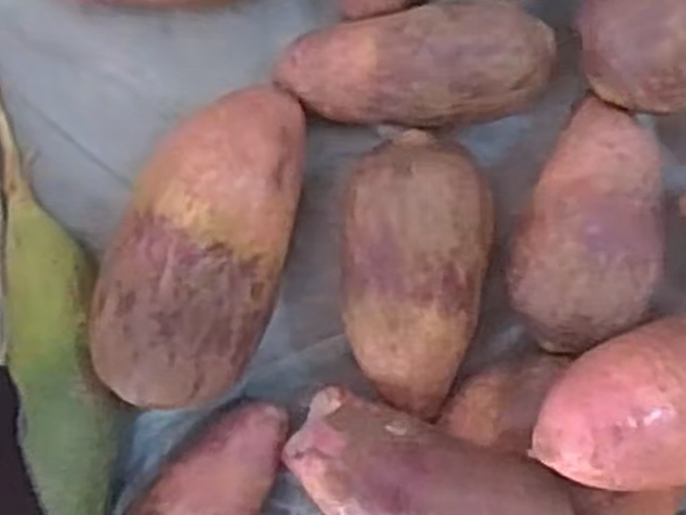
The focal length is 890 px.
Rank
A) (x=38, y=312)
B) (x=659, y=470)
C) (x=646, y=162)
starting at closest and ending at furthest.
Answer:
(x=659, y=470) → (x=646, y=162) → (x=38, y=312)

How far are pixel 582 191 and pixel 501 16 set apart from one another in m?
0.092

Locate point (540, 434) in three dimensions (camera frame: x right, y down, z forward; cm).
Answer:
(8.4, 7.5, 38.1)

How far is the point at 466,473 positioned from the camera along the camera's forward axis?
0.409m

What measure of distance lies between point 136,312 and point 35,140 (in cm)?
14.3

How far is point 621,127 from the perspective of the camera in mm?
417

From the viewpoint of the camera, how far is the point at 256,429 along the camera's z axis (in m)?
0.472

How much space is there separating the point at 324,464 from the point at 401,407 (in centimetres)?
4.7

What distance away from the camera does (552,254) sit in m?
0.419

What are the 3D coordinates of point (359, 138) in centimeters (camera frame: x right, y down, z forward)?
(0.9, -6.5, 48.0)

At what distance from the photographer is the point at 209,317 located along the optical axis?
42.4cm

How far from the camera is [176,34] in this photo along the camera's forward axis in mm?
482

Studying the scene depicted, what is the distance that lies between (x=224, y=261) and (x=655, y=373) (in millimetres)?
200

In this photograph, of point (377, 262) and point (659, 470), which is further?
point (377, 262)

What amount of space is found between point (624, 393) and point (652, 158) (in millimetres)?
118

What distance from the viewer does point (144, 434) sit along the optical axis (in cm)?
51.9

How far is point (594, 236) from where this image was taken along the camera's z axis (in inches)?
16.56

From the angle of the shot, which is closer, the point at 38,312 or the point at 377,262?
the point at 377,262

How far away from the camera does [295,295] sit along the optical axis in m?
0.513

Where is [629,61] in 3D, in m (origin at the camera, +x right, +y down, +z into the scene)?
(0.133, -0.091, 0.400)

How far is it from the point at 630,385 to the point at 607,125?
12.5 centimetres

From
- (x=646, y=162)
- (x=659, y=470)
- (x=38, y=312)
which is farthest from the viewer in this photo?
(x=38, y=312)

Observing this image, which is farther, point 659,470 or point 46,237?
point 46,237
